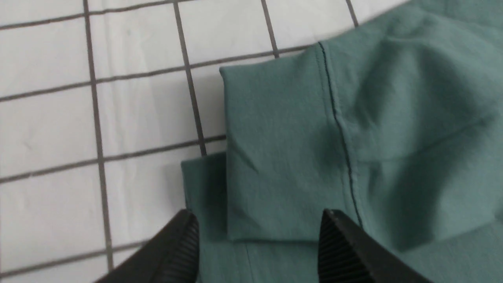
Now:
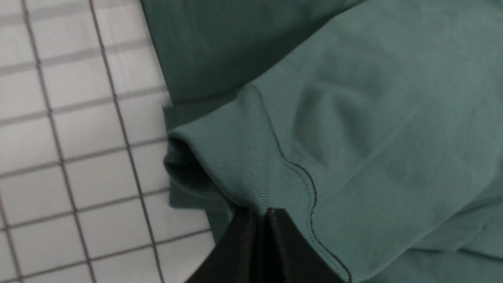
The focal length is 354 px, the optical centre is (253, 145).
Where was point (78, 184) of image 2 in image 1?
out of view
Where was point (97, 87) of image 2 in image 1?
out of view
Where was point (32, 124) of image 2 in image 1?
out of view
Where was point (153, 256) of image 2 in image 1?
out of view
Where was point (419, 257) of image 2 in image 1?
out of view
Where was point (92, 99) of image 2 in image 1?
out of view
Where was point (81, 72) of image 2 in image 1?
out of view
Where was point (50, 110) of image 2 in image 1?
out of view
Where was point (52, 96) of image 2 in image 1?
out of view
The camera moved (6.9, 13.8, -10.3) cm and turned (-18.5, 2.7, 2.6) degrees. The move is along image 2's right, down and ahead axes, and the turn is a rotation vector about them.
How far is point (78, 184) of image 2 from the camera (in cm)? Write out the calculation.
In image 1: out of view, so can't triangulate
Depth by eye ≈ 27.0 cm
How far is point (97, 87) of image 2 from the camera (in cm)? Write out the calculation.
In image 1: out of view, so can't triangulate
Depth by eye ≈ 27.9 cm
